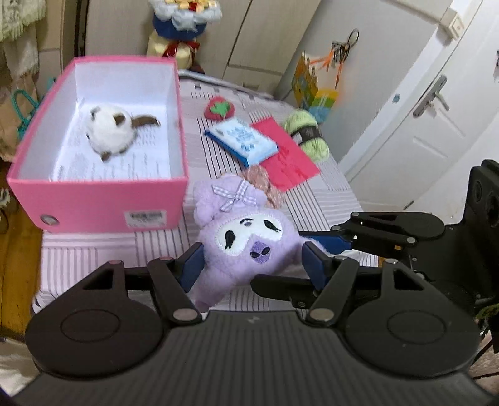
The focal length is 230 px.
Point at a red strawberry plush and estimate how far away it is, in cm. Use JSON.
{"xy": [219, 108], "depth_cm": 45.9}
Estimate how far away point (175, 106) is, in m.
0.310
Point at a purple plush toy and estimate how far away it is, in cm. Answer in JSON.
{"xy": [246, 237], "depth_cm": 15.4}
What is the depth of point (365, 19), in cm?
68.1
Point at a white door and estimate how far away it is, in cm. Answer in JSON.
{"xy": [430, 103], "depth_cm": 65.7}
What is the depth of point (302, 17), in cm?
91.5
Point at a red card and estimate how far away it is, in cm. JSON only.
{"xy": [287, 156], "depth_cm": 43.4}
